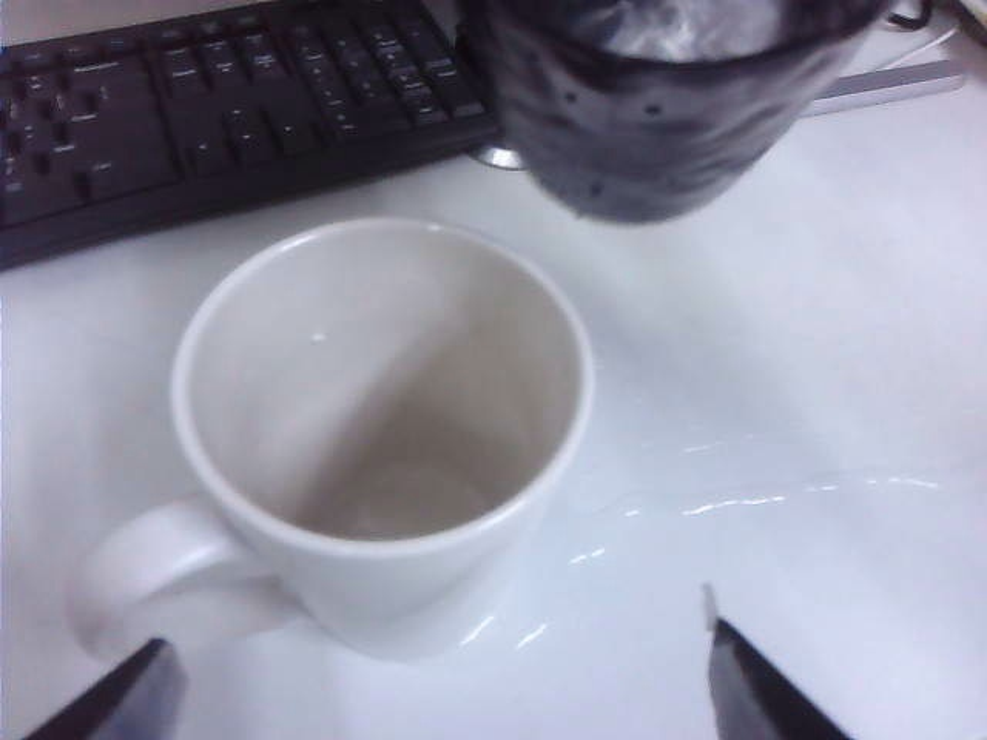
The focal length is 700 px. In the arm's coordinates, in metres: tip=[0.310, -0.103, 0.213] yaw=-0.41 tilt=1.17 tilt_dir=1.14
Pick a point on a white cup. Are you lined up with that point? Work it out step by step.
White cup: at (386, 432)
Going straight down, the gripper lands: below the image
Error right in the image ≈ -0.025 m
Error up in the image ≈ 0.098 m
Image right, in the arm's axes = (cos(yaw), sin(yaw)) = (cos(-0.41), sin(-0.41)) = (0.917, -0.399)
Image up, in the arm's axes = (-sin(yaw), cos(yaw)) = (0.399, 0.917)
Move = error right × image right + error up × image up = -0.025 × (0.917, -0.399) + 0.098 × (0.399, 0.917) = (0.016, 0.100) m
New position = tip + move = (0.310, -0.103) + (0.016, 0.100) = (0.326, -0.003) m
Distance to move = √(0.016² + 0.100²) = 0.101 m
Lined up (within 0.02 m)? 0.101 ≥ 0.02, so no
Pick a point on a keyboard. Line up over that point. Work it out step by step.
Keyboard: at (184, 110)
Going straight down, the gripper lands: below the image
Error right in the image ≈ -0.139 m
Error up in the image ≈ 0.267 m
Image right, in the arm's axes = (cos(yaw), sin(yaw)) = (cos(-0.41), sin(-0.41)) = (0.917, -0.399)
Image up, in the arm's axes = (-sin(yaw), cos(yaw)) = (0.399, 0.917)
Move = error right × image right + error up × image up = -0.139 × (0.917, -0.399) + 0.267 × (0.399, 0.917) = (-0.021, 0.300) m
New position = tip + move = (0.310, -0.103) + (-0.021, 0.300) = (0.289, 0.197) m
Distance to move = √((-0.021)² + 0.300²) = 0.301 m
Lined up before moving (within 0.02 m)? 0.301 ≥ 0.02, so no
